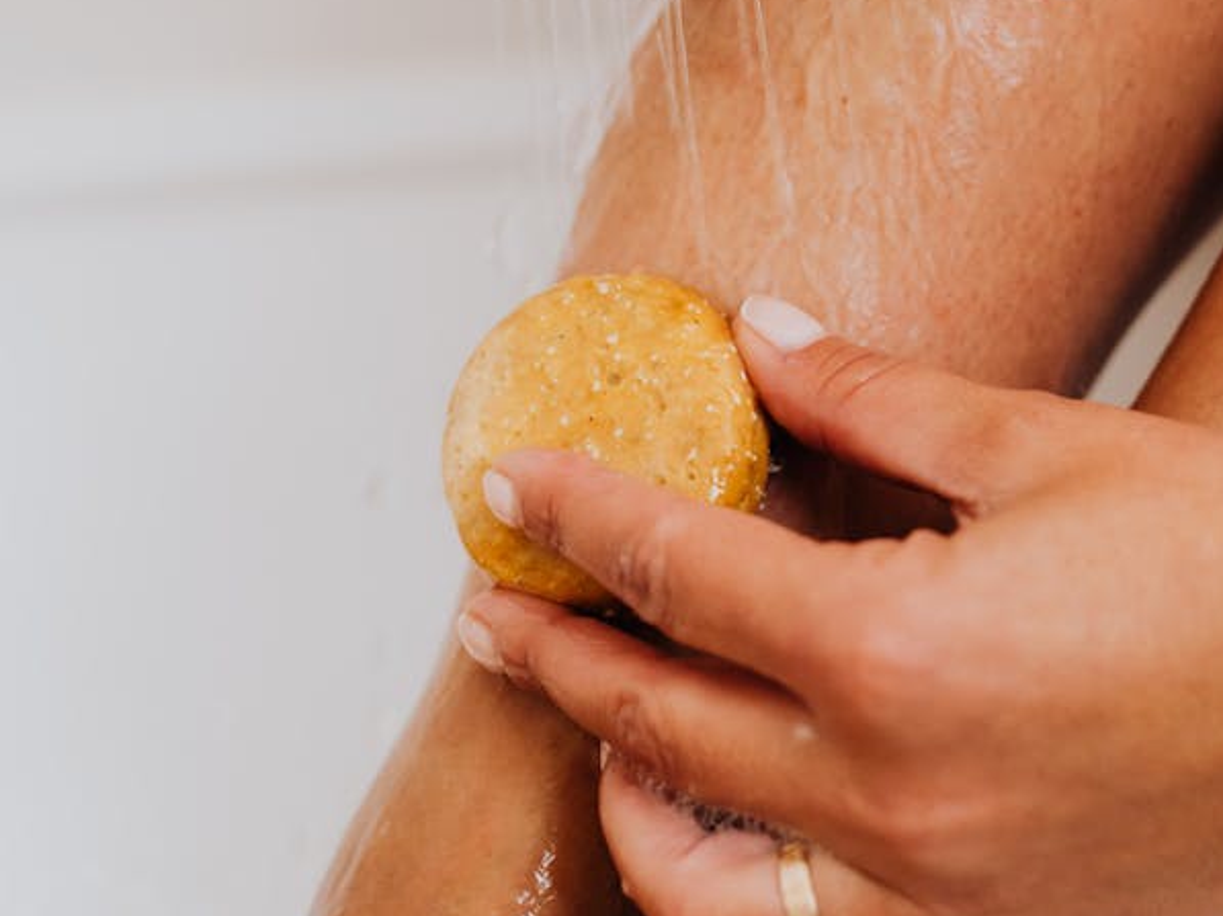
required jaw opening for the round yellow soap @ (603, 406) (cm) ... 5.5
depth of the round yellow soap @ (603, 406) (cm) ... 63.1
